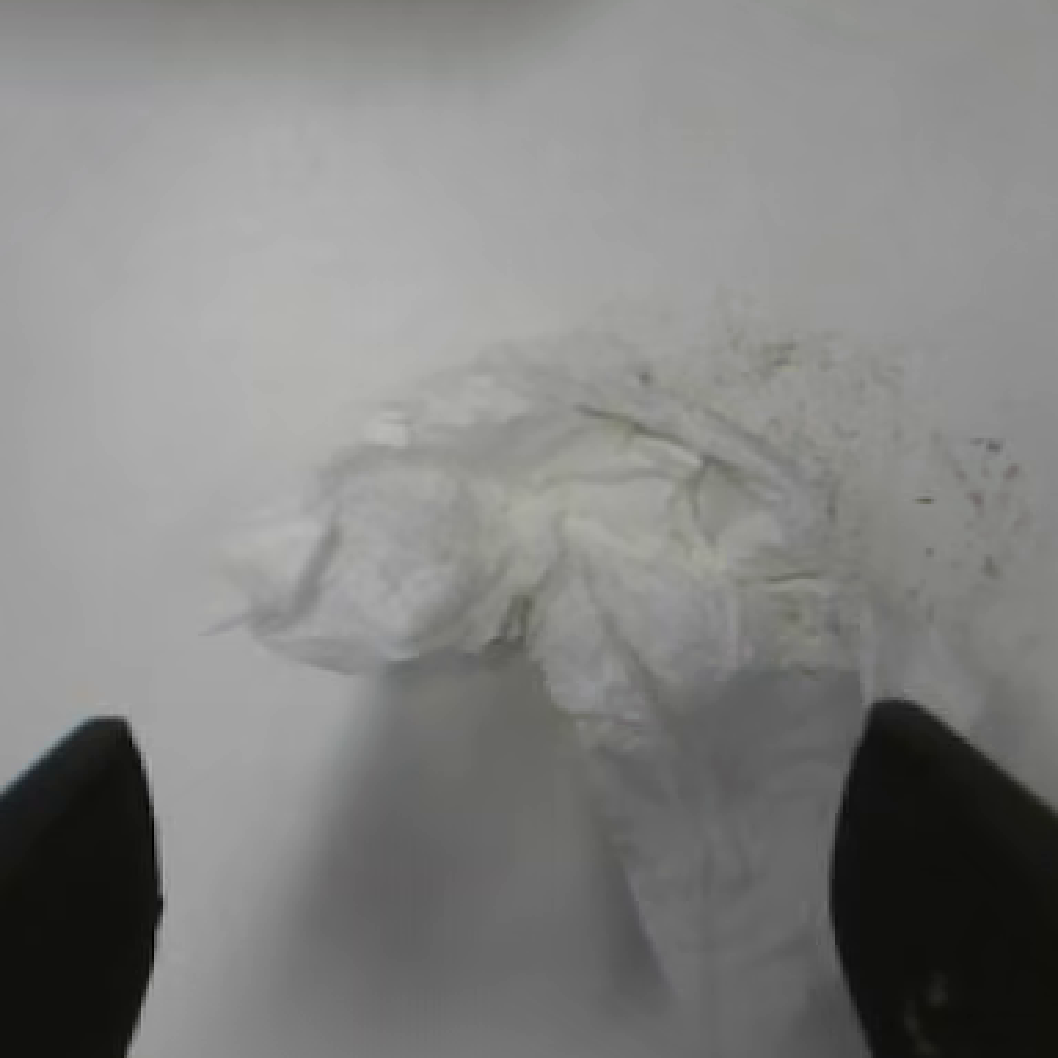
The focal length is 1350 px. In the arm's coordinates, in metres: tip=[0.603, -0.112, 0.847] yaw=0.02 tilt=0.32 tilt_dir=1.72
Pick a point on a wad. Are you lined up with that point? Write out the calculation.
Wad: pixel (590, 541)
Spot straight below the gripper: (510, 668)
Offset right in the picture: about 0.010 m
Offset up in the picture: about 0.020 m
Picture right, in the arm's axes = (cos(yaw), sin(yaw)) = (cos(0.02), sin(0.02)) = (1.000, 0.020)
Picture up, in the arm's axes = (-sin(yaw), cos(yaw)) = (-0.020, 1.000)
Move = offset right * picture right + offset up * picture up = 0.010 * (1.000, 0.020) + 0.020 * (-0.020, 1.000) = (0.010, 0.020) m
Goal = tip + move = (0.603, -0.112) + (0.010, 0.020) = (0.613, -0.092) m
Length of the move = sqrt(0.010^2 + 0.020^2) = 0.022 m
Lined up (within 0.02 m)? 0.022 >= 0.02, so no
